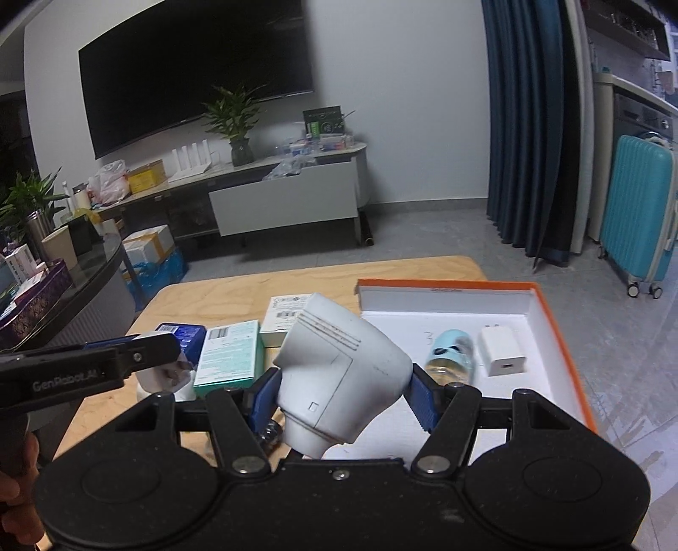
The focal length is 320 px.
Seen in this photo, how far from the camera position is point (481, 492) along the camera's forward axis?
0.045 metres

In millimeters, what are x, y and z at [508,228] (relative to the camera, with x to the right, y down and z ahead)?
(780, -328, 1322)

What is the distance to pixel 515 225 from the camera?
1.258m

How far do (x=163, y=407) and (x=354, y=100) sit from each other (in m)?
1.675

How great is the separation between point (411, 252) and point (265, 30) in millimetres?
1318

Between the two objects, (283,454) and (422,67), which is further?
(422,67)

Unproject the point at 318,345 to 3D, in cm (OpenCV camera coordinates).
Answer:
(-0.9, 1.7, 11.4)

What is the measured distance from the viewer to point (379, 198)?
5.672ft

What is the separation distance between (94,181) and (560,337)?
6.167 feet

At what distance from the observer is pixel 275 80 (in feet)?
4.110

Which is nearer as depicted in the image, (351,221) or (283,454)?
(283,454)

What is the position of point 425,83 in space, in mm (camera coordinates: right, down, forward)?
(423, -1089, 1304)

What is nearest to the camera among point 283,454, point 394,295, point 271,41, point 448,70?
point 283,454

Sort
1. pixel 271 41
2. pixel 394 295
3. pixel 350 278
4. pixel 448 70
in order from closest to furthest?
pixel 394 295
pixel 350 278
pixel 271 41
pixel 448 70

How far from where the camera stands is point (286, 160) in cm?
121.2

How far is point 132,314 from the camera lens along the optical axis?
30.00 inches

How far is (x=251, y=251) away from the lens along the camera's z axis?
5.135ft

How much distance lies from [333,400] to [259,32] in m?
1.691

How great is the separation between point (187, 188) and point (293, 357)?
1.516 m

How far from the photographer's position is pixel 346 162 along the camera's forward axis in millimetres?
1149

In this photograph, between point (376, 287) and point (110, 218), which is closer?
point (376, 287)

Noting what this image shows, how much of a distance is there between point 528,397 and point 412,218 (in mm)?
1697

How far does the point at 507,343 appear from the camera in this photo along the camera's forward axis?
302 mm
